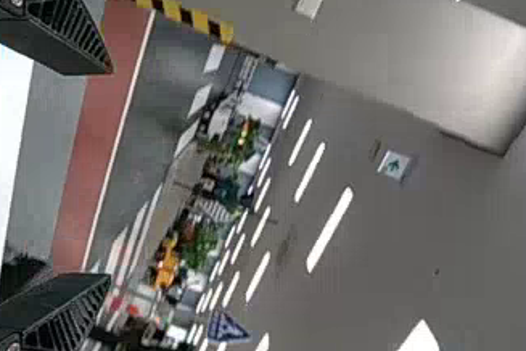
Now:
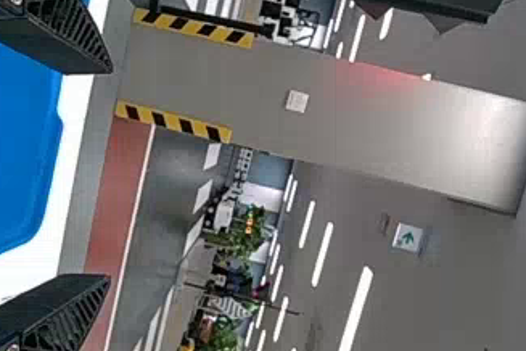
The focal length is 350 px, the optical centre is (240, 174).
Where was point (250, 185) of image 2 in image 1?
[250, 96]
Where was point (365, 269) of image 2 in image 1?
[347, 190]
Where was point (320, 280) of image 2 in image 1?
[302, 198]
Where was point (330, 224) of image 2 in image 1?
[323, 144]
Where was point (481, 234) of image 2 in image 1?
[465, 170]
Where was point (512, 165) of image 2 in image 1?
[516, 105]
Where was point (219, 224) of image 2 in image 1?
[213, 131]
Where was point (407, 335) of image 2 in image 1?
[372, 253]
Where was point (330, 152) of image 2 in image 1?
[334, 65]
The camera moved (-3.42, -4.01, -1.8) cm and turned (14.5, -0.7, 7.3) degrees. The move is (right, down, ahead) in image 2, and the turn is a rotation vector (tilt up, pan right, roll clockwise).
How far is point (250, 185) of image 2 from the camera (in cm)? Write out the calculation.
In image 1: (250, 96)
Lens distortion: small
Corrected for the turn = (250, 96) rotated by (-14.5, 0.7, -7.3) degrees = (250, 185)
Disparity in x = 250 - 250 = 0 px, too small to triangulate
Depth by eye ≈ 1386.4 cm
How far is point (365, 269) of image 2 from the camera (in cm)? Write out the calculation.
In image 1: (347, 190)
Lens distortion: small
Corrected for the turn = (347, 190) rotated by (-14.5, 0.7, -7.3) degrees = (363, 267)
Disparity in x = 363 - 365 = -2 px, too small to triangulate
Depth by eye ≈ 439.1 cm
